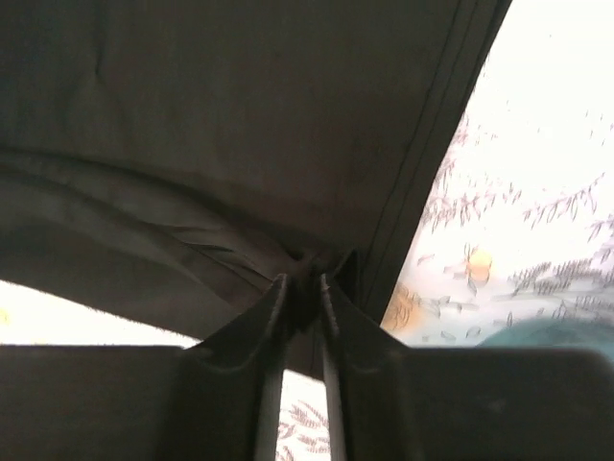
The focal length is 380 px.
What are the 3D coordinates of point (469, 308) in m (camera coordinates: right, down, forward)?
(0.079, 0.036, 0.184)

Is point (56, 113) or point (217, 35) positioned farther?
point (56, 113)

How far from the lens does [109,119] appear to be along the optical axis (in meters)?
0.209

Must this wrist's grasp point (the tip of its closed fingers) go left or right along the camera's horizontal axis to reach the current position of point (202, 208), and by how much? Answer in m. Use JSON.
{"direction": "left", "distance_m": 0.055}

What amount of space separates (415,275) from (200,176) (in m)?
0.123

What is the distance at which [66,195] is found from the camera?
0.219 meters

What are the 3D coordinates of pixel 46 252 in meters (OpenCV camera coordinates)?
(-0.168, 0.011, 0.241)

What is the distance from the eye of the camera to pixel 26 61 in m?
0.212

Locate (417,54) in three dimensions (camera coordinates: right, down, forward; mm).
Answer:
(48, -78, 161)

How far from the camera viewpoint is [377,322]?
197 mm

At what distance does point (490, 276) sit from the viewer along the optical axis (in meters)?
0.177

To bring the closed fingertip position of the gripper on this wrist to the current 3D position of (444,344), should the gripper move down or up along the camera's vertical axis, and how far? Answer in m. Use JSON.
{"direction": "down", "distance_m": 0.037}

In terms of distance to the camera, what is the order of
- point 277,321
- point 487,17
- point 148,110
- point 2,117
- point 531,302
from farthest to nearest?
point 2,117, point 148,110, point 531,302, point 487,17, point 277,321

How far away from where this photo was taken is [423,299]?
189 mm

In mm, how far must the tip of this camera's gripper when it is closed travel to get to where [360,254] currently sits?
50

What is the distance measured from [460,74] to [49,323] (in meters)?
0.300

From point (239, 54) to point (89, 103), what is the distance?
0.095m

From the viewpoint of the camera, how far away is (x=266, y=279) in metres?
0.200

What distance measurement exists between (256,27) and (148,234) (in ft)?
0.402

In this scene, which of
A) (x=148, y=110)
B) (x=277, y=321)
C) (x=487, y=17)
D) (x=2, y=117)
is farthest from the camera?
(x=2, y=117)

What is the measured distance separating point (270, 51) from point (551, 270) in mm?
164

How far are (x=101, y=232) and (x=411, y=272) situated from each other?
177 mm

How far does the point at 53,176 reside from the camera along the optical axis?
0.730 ft

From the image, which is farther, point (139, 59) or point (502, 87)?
point (139, 59)

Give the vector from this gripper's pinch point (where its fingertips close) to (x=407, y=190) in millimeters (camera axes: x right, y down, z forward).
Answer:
(48, -40, 28)

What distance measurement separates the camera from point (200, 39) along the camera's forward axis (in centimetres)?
18.4
